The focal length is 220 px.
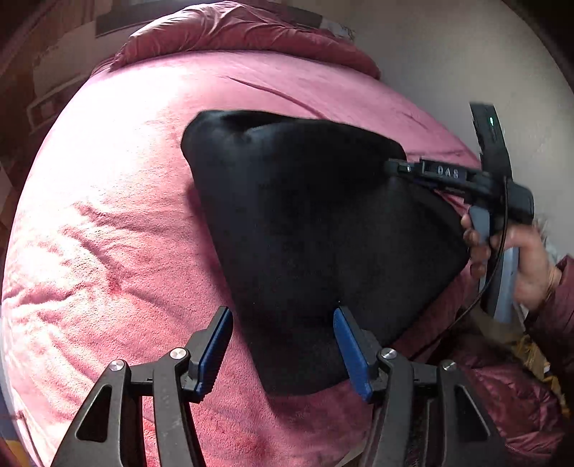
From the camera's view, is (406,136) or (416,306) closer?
(416,306)

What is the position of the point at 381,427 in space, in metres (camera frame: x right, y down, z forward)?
(0.027, 0.049, 0.042)

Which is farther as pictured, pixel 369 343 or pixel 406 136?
pixel 406 136

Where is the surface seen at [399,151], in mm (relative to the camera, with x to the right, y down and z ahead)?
(154, -129, 244)

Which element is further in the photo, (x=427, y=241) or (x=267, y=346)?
(x=427, y=241)

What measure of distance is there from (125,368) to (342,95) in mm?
748

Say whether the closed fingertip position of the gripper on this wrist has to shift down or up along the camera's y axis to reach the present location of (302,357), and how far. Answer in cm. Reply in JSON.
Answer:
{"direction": "down", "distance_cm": 3.6}

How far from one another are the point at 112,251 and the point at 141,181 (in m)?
0.094

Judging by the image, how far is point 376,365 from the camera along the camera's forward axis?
0.070m

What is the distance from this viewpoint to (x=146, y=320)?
14.5 centimetres

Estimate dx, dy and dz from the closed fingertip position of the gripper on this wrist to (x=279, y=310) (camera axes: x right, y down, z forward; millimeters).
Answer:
(-2, 5, 11)

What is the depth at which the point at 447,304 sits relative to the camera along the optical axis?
219mm

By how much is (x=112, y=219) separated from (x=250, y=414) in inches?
8.64

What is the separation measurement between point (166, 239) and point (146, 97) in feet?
1.377

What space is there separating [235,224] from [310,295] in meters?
0.073

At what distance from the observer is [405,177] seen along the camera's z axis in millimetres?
209

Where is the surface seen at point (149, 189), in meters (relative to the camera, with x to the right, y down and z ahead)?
(-0.147, -0.067, 0.208)

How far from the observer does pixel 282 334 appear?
13.8cm

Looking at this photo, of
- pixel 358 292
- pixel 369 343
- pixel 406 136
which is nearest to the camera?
pixel 369 343

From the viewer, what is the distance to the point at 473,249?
0.581ft

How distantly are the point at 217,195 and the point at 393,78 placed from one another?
7.076ft

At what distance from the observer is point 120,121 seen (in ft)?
0.916

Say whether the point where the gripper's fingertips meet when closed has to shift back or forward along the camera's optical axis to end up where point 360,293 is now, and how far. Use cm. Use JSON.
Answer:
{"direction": "forward", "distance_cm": 3.0}

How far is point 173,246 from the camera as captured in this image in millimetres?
182

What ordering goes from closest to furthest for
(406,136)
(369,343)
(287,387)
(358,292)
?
(369,343)
(287,387)
(358,292)
(406,136)

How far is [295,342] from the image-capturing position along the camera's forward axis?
0.136m

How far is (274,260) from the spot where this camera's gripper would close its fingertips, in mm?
35
